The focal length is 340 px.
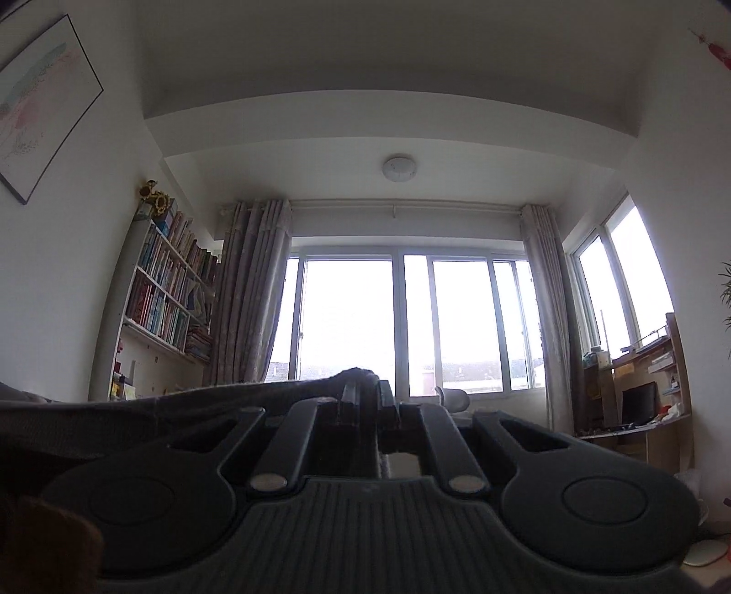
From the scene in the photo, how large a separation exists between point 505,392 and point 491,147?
1.740 m

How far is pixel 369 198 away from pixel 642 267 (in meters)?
2.144

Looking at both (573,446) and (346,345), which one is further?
(346,345)

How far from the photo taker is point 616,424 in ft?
5.885

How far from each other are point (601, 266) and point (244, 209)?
2927 mm

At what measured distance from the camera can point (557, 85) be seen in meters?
1.451

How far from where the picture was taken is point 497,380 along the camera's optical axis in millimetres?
2336

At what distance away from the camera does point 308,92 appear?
4.738 feet

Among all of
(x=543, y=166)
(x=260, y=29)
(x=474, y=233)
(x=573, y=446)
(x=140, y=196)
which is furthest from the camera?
(x=474, y=233)

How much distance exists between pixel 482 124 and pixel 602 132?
0.767 m

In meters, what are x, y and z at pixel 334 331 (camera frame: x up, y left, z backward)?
(-0.202, 0.239, -2.496)

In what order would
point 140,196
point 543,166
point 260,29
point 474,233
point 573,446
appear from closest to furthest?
point 573,446 → point 260,29 → point 140,196 → point 543,166 → point 474,233

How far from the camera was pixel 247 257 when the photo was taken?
2446 millimetres

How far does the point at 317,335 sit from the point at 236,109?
5.375ft

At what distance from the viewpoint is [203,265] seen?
7.330 feet

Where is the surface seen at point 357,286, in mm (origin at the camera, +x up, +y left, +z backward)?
(135, 79, -2643)

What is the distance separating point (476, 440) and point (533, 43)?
6.676 ft

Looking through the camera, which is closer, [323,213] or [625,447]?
[625,447]

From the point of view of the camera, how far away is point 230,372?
2156 mm

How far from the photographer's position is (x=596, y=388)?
2.104 m

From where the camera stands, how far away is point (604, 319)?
7.181 ft

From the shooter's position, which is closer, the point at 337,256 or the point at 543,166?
the point at 543,166

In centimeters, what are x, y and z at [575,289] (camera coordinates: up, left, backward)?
(11.4, -169.6, -238.8)
